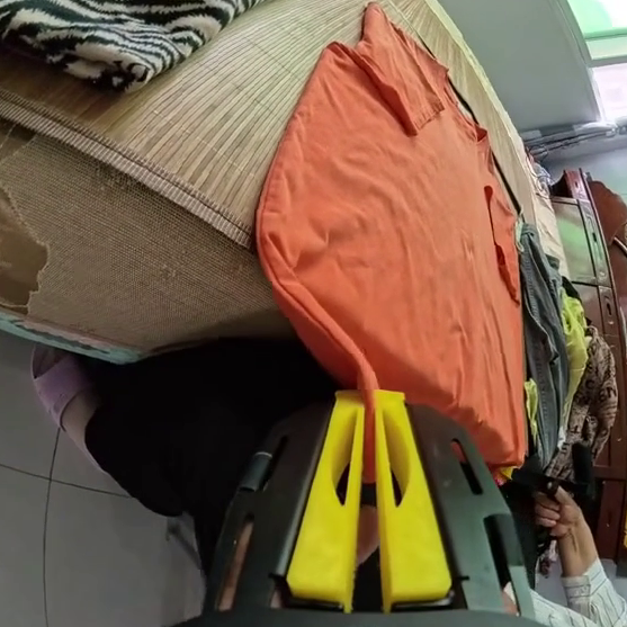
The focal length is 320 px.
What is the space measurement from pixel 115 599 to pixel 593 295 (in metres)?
2.17

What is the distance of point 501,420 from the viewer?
1.483 ft

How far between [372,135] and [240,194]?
0.667 ft

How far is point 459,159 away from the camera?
53.9 cm

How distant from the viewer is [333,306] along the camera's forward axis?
0.23m

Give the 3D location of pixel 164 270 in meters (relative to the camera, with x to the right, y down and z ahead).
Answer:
(-0.092, -0.030, 0.193)

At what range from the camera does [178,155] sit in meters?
0.17

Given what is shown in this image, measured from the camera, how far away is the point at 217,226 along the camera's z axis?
17.9 centimetres

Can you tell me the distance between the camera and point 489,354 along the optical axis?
1.480 feet

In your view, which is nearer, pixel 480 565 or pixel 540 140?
pixel 480 565

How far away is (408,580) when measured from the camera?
0.05m

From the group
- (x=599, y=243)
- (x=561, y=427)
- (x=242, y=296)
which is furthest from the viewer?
(x=599, y=243)

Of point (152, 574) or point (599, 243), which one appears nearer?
point (152, 574)

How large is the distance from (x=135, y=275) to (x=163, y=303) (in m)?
0.03

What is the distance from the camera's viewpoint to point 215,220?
179 mm

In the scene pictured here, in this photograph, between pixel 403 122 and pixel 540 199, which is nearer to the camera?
pixel 403 122

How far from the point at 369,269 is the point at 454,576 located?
239 millimetres

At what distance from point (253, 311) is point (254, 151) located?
11.1 centimetres

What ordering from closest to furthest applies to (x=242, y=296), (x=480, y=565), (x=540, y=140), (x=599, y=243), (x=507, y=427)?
(x=480, y=565), (x=242, y=296), (x=507, y=427), (x=599, y=243), (x=540, y=140)

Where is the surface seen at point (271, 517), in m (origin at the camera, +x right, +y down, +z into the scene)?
(-0.012, 0.047, 0.066)

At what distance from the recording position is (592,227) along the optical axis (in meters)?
1.44

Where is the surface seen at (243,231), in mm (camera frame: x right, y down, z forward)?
(-42, -50, 190)

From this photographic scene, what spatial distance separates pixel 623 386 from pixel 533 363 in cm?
92.6
